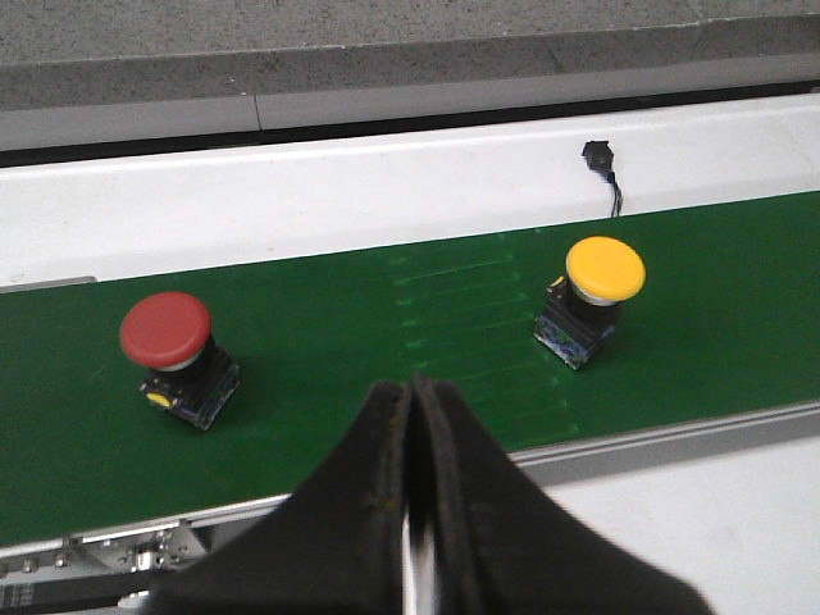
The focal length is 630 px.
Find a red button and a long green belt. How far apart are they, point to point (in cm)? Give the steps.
Red button: pixel (163, 332), depth ≈ 27.9 cm
Long green belt: pixel (719, 338), depth ≈ 37.5 cm
Difference in the image plane ≈ 29.2 cm
Depth difference = 37.5 - 27.9 = 9.6 cm
Distance = √(difference in the image plane² + depth difference²) = √(29.2² + 9.6²) = 30.7 cm
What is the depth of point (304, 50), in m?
0.47
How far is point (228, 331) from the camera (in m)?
0.36
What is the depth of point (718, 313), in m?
0.39
